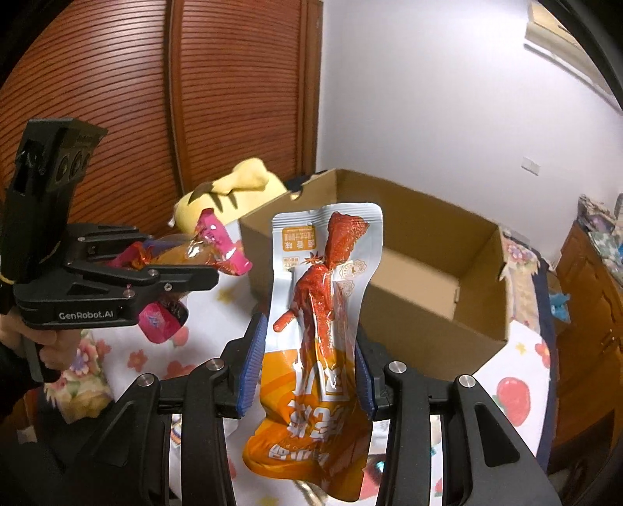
Looking at point (129, 417) and point (270, 168), what sits nearer the lens is point (129, 417).
Ranking point (197, 267) and point (319, 71) by depth, the farther comes out as point (319, 71).
Between point (170, 152) and point (427, 225), the one lying at greater depth is point (170, 152).
The estimated depth of point (236, 148) from the camera is 89 centimetres.
